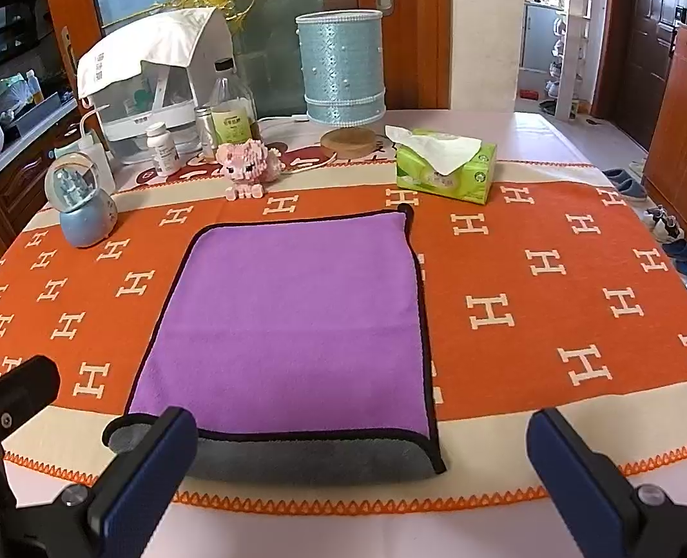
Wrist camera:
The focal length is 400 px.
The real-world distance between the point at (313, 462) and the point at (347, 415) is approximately 57mm.
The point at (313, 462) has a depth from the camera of 279mm.
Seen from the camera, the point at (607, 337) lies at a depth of 349mm.
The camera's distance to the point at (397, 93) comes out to 809mm.
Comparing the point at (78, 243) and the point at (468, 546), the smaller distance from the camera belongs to the point at (468, 546).
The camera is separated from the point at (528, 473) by 267mm.
